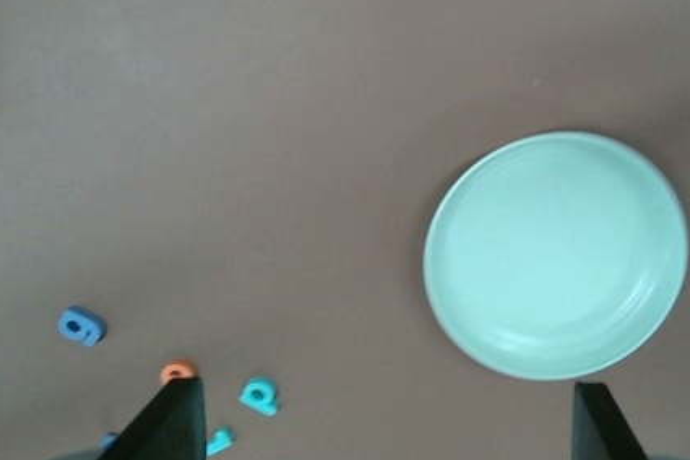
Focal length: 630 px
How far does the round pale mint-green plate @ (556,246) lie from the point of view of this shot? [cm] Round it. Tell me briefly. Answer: Approximately 49 centimeters.
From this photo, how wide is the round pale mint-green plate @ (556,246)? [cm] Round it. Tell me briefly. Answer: Somewhere near 20 centimeters.
